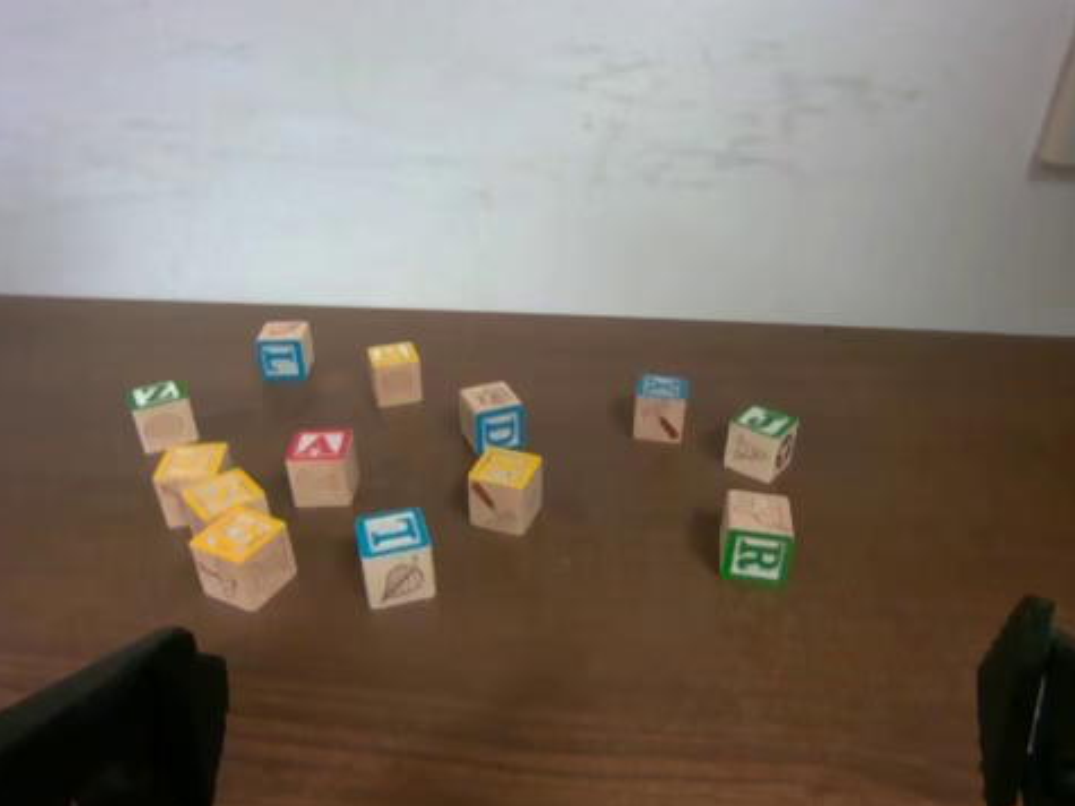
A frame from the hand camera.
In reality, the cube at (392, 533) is 1 in wide.
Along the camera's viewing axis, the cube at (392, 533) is 13 in out.
